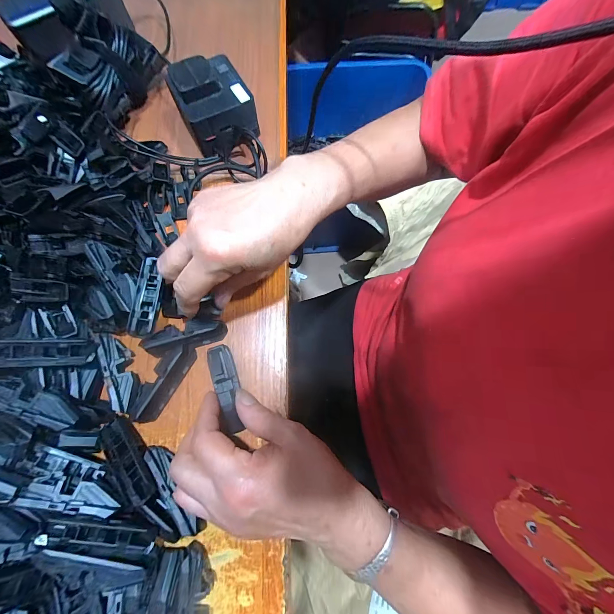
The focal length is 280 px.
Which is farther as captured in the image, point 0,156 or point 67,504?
point 0,156

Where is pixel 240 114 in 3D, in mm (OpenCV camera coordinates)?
(-69, -201, 297)

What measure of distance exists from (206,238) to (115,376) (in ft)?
0.50

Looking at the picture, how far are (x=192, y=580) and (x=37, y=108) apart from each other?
424 mm

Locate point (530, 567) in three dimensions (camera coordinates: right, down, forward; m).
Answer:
(0.142, 0.166, 0.181)

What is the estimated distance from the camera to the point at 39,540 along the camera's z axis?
19.0 cm

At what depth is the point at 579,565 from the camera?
6.05 inches

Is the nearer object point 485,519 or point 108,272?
point 485,519

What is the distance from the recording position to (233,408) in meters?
0.23

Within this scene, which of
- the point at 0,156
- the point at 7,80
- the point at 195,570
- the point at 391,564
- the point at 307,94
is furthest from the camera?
the point at 307,94

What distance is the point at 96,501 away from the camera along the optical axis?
20.5 cm

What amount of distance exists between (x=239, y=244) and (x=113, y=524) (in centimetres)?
21.3

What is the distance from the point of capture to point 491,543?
205 millimetres

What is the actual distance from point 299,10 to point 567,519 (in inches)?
39.95

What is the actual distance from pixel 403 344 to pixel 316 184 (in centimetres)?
18.3

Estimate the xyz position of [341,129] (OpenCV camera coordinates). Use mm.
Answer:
(116, -591, 948)

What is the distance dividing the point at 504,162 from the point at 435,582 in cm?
29.6

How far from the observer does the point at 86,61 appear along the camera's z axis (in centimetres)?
29.1

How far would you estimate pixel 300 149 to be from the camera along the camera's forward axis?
0.99m

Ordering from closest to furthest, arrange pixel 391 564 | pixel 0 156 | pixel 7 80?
pixel 391 564
pixel 0 156
pixel 7 80

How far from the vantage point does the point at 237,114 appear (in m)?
0.30

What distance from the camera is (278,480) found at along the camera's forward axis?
18.1 centimetres

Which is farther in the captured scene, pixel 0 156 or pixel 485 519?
pixel 0 156
